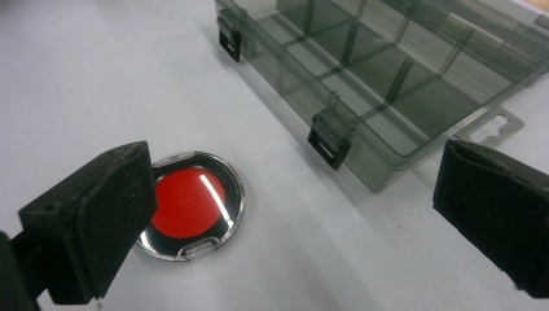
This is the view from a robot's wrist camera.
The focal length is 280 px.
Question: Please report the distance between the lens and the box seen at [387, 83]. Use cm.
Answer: It's roughly 19.6 cm from the lens.

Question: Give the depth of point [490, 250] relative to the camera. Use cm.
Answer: The depth is 6.8 cm.

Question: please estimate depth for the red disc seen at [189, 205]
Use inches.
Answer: 5.8 in from the camera.

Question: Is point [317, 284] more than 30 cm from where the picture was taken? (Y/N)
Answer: N

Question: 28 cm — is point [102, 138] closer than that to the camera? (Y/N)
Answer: Y

